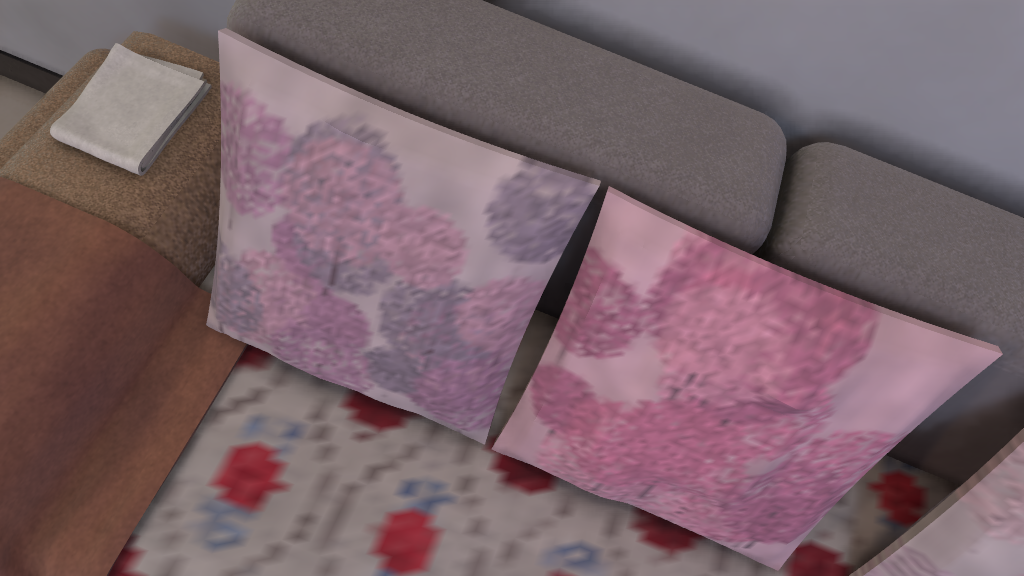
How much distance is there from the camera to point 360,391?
1.001 metres

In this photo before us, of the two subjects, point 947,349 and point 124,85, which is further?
point 124,85

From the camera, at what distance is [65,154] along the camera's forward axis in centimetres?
98.2

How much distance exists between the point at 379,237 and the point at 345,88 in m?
0.187

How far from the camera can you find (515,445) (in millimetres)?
1003

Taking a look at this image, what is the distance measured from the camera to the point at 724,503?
910mm

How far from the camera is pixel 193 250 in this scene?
105.0 cm

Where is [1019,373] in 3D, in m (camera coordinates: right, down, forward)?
(0.653, 0.110, 0.823)

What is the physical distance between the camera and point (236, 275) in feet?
2.983

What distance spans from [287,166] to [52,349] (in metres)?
0.429

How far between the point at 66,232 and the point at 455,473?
67.7 cm

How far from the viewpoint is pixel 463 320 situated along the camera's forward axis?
2.817ft

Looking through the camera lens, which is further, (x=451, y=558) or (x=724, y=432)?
(x=451, y=558)

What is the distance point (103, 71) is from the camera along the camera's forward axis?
1.026m

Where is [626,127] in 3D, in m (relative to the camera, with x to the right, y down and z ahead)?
(0.149, -0.208, 0.831)

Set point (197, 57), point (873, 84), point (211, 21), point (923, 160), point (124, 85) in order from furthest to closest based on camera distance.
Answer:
point (211, 21)
point (197, 57)
point (124, 85)
point (923, 160)
point (873, 84)

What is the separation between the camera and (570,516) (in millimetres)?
1022

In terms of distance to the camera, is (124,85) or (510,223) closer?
(510,223)

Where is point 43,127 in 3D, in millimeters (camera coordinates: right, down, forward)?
(-737, -252, 1007)

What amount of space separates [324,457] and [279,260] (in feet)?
1.089

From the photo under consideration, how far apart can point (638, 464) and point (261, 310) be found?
0.583m

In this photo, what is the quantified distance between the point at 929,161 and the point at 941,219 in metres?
0.114

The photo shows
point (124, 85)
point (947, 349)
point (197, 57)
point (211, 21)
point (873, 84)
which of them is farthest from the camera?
point (211, 21)
